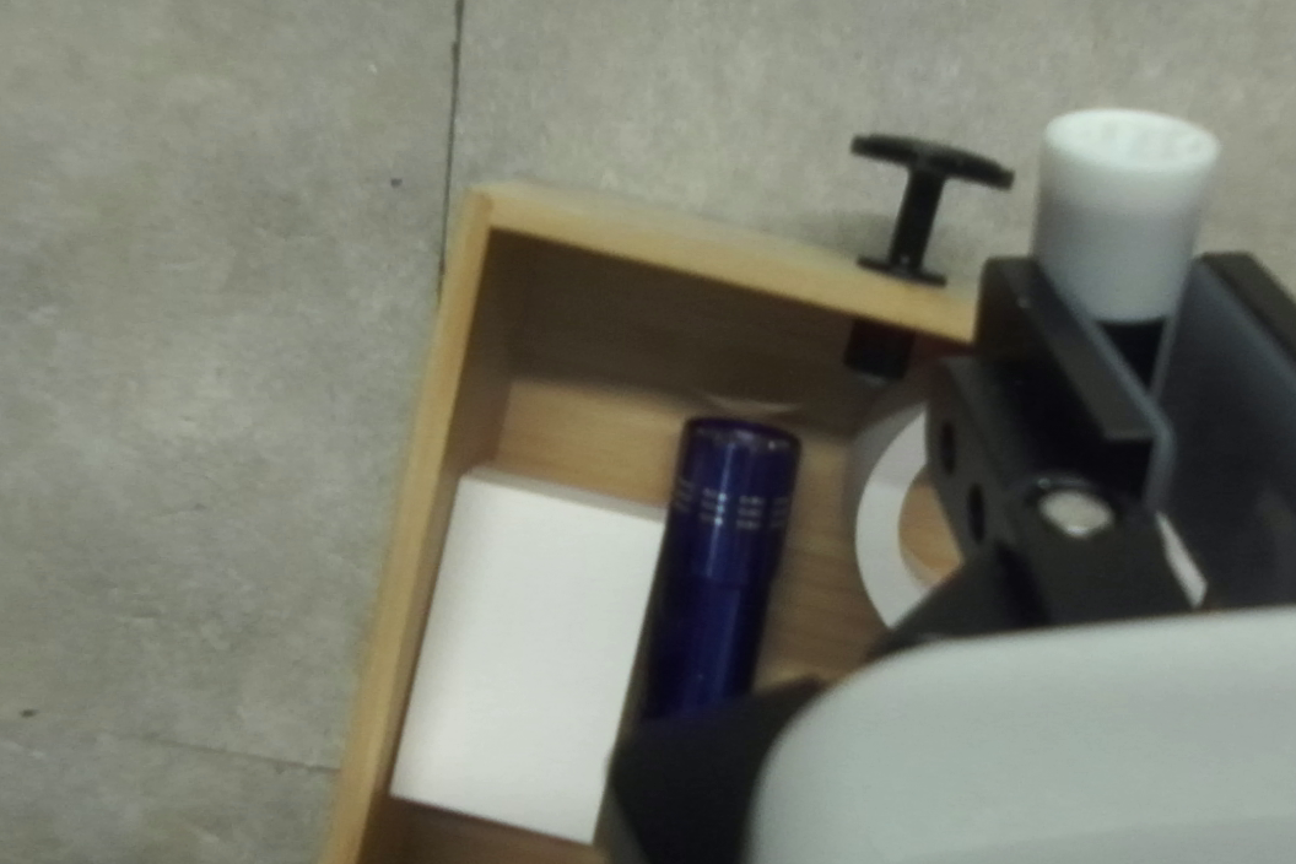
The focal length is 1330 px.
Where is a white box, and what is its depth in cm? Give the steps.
Pixel: (532, 636)
Opposite edges: (491, 818), (566, 487)
Size in pixels = √((566 - 491)² + (818 - 487)²) = 339 px
Actual size ≈ 6.9 cm
Depth = focal length · actual size / size in pixels = 1330 · 6.9 / 339 = 27.1 cm
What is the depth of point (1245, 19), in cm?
27.4
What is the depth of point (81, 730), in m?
0.344
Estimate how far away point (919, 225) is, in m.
0.253
